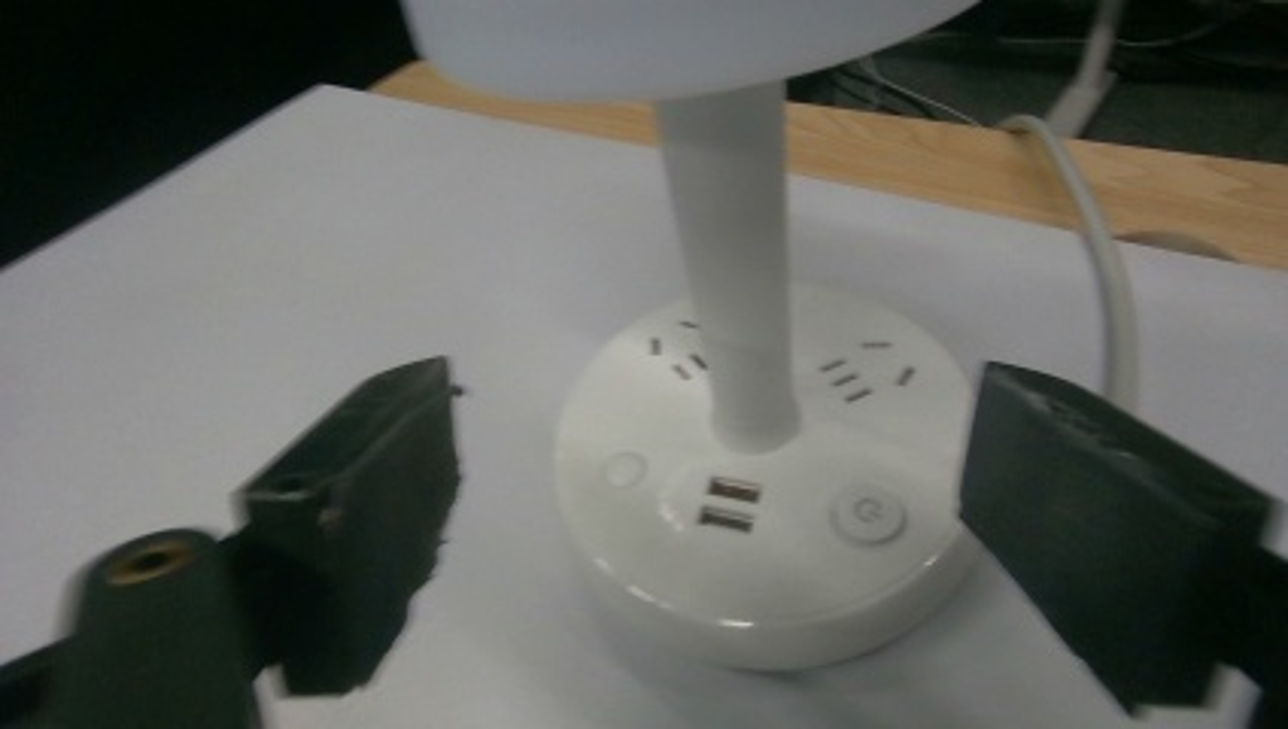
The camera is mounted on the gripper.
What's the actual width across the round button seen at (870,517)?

Edge to edge, the round button seen at (870,517) spans 16 mm.

